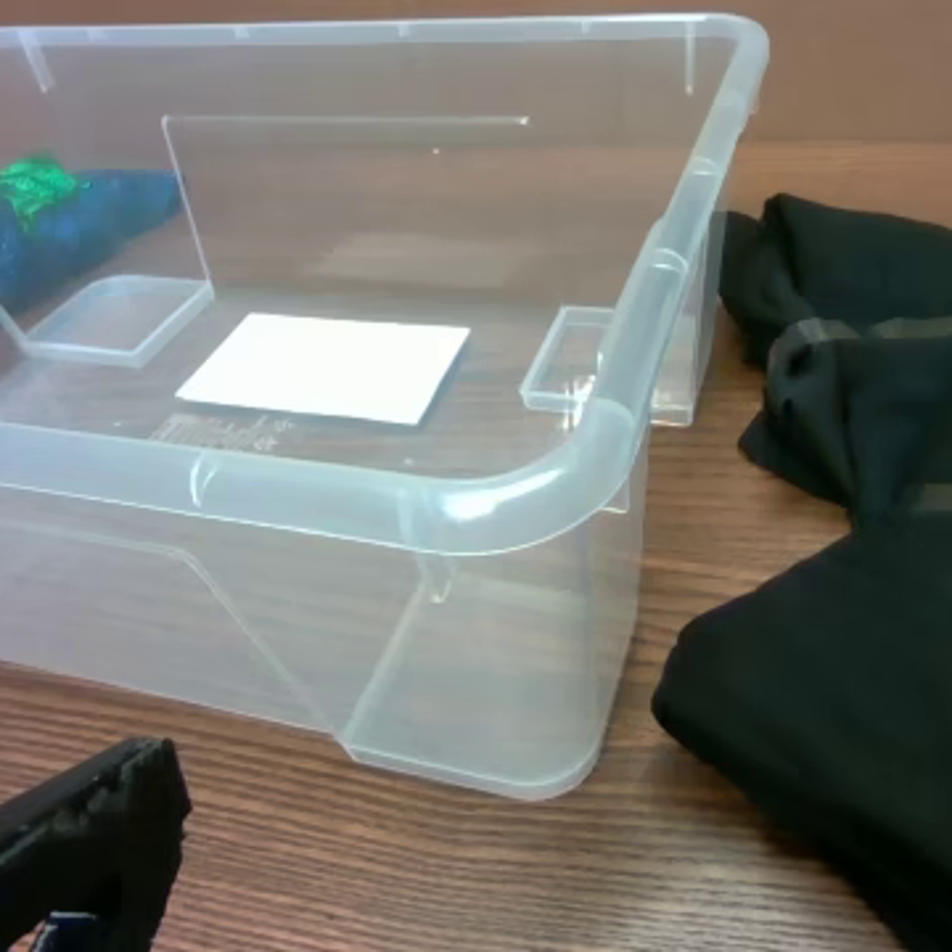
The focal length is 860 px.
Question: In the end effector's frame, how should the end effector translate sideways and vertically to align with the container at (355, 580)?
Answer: 4.9 cm left, 2.7 cm down

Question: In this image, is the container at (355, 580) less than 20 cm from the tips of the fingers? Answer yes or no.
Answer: yes

